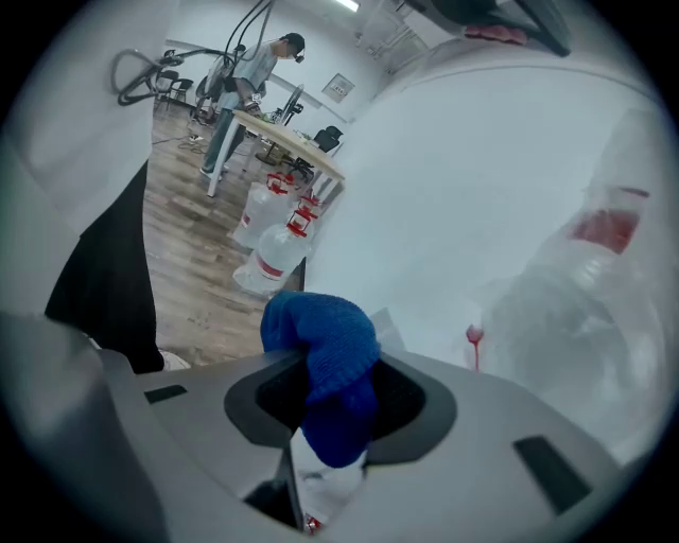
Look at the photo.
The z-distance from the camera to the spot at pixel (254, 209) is 92.8 cm.
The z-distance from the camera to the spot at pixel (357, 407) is 6.7 cm.
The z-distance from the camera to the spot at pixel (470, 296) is 31.6 cm.
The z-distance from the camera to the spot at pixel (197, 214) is 93.9 cm.
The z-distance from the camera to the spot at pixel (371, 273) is 64.1 cm.
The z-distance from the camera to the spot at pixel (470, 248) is 35.8 cm.
